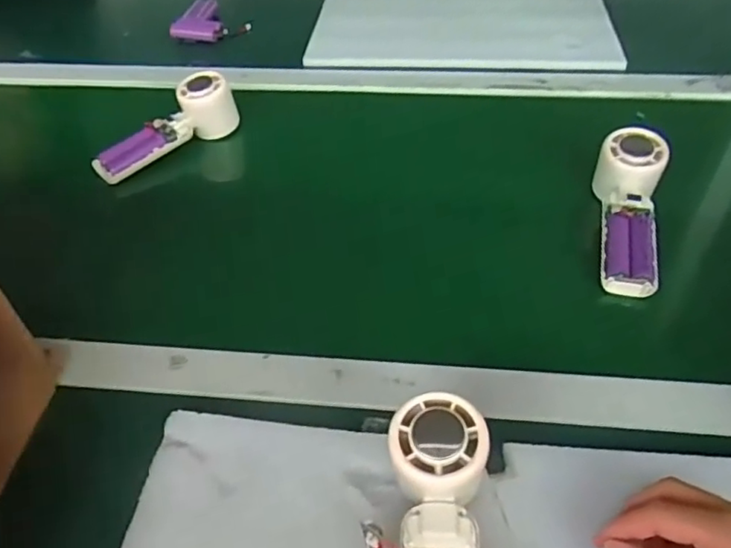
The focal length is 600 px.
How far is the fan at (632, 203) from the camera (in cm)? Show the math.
Opposite edges: (634, 126), (620, 295)
Physical size ~ 15.0 cm
Apparent size = sqrt((634 - 620)**2 + (295 - 126)**2) = 170 px
Depth = focal length * physical size / apparent size = 600 * 15.0 / 170 = 52.9 cm
